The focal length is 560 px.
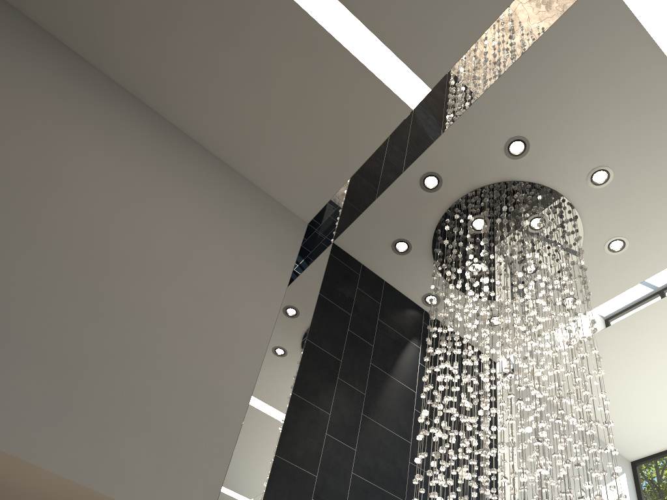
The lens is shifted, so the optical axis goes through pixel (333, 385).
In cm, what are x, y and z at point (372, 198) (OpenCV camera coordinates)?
(34, -164, 494)

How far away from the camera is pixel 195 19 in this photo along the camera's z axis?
4053 mm

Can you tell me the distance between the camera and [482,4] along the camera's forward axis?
369cm

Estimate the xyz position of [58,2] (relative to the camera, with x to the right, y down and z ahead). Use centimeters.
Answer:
(-202, -280, 412)

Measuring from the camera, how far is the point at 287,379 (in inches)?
168

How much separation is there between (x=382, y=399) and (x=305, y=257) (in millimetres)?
1447

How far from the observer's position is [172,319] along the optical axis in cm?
387

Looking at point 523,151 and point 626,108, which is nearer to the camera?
point 626,108

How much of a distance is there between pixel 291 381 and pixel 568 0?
3.12 meters

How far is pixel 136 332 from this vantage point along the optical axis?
365 centimetres

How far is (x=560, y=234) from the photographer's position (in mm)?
4900

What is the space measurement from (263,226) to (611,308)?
11.2 ft

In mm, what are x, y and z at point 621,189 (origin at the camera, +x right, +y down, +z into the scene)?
(2311, -1565, 4502)

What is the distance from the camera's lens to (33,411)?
3.05 meters

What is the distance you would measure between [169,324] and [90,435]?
983mm

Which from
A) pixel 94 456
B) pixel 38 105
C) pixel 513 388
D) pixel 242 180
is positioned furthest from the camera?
pixel 513 388

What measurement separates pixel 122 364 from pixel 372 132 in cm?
268

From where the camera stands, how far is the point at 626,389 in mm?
6273

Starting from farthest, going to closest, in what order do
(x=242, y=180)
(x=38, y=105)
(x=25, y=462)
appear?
(x=242, y=180) > (x=38, y=105) > (x=25, y=462)

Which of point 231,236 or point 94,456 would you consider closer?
point 94,456

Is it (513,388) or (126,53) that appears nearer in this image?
(126,53)

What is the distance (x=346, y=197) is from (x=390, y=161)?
1.72ft

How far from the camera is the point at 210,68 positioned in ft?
14.1
